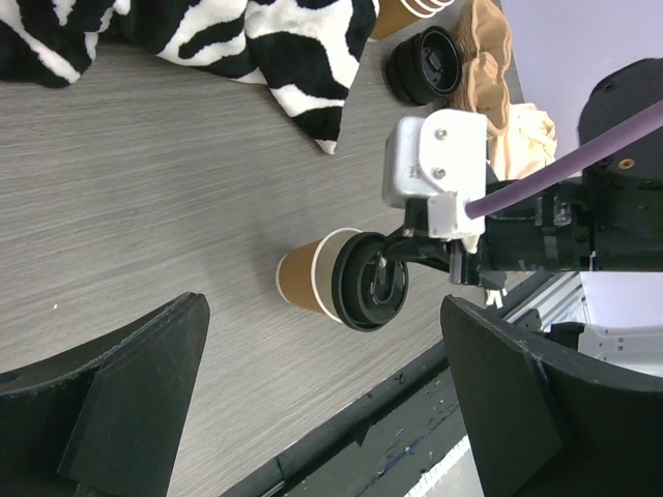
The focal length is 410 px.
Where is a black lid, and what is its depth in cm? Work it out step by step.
Position in the image: (369, 290)
Opposite edges: (369, 233), (369, 330)
Span in the image = 330 − 233 = 97 px
Physical span ≈ 8.4 cm
Distance from the camera = focal length × physical span ÷ span in the image = 410 × 8.4 ÷ 97 = 35.5 cm
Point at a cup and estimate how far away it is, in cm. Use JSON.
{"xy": [399, 15], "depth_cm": 47.9}
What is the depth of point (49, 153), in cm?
32.3
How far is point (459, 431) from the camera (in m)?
0.586
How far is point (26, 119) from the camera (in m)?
0.315
